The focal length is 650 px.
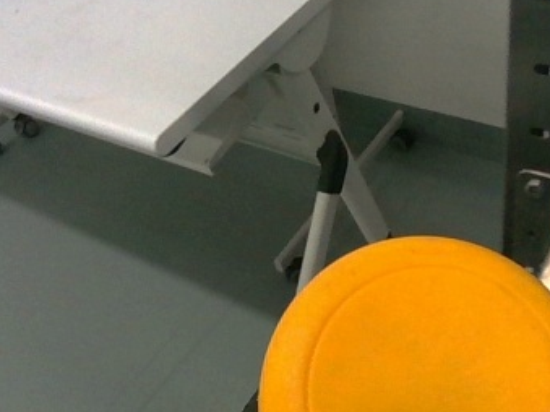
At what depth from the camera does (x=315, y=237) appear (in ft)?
3.547

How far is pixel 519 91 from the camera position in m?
0.392

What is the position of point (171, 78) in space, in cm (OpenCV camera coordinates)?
(-11.9, -14.7, 76.9)

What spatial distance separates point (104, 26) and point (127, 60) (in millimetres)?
113

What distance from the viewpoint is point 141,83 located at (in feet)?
2.543

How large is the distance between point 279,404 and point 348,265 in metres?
0.018

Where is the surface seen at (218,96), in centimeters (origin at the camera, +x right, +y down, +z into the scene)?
(-6.3, -12.4, 74.8)

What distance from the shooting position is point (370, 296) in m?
0.073

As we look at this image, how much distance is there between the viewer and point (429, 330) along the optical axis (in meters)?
0.071

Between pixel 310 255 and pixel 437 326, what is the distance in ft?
3.329

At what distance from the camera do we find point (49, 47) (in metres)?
0.894

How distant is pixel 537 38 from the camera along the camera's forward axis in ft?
1.181

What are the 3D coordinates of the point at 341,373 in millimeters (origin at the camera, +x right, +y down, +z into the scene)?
(7, 18, 69)

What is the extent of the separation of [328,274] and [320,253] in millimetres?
1014

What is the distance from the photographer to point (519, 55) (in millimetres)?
374

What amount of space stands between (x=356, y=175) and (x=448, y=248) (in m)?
1.123

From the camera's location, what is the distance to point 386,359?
70 millimetres
